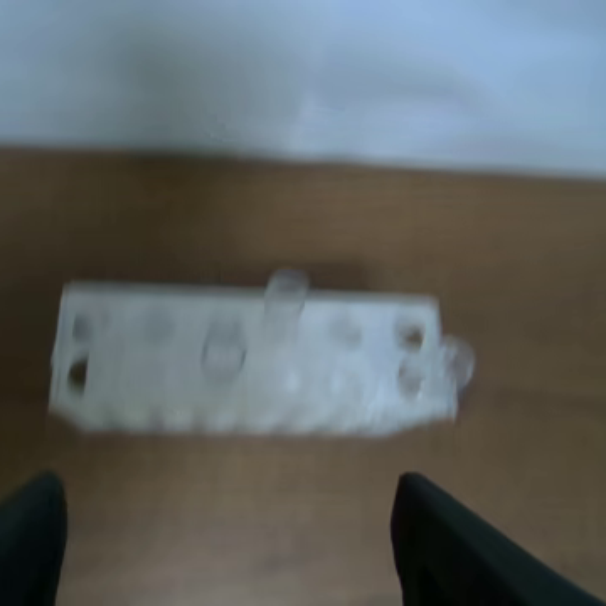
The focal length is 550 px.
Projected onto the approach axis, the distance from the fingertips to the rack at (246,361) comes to 138 millimeters.
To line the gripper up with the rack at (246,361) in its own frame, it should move 5 millimeters right and 57 millimeters down.
